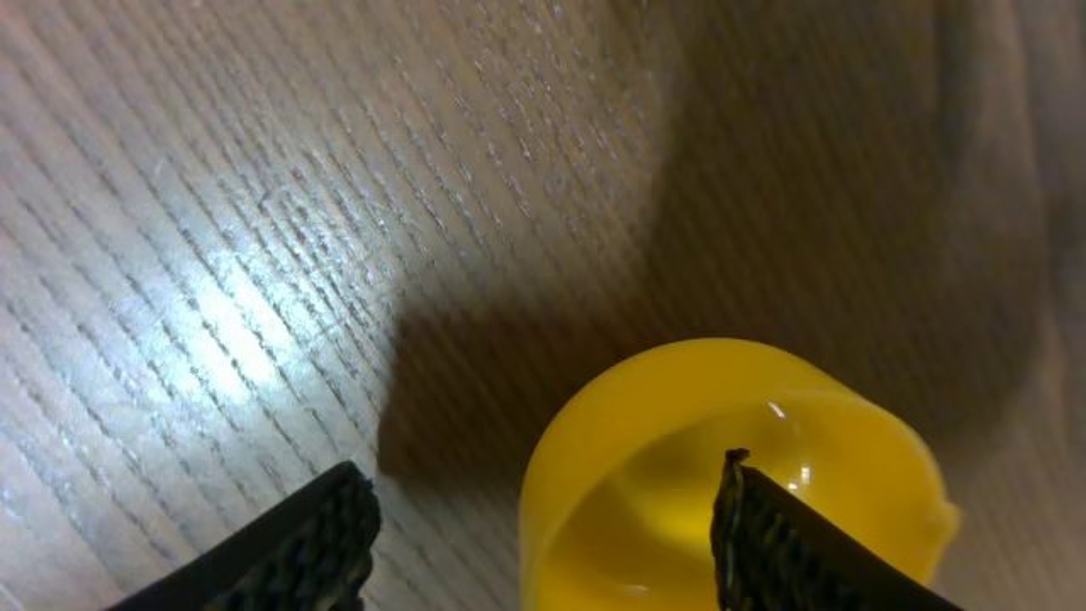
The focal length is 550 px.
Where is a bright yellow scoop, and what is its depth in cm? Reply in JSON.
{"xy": [703, 397], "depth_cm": 8.7}
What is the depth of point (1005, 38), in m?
0.100
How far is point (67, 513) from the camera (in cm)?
9.8
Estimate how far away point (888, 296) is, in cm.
10.7
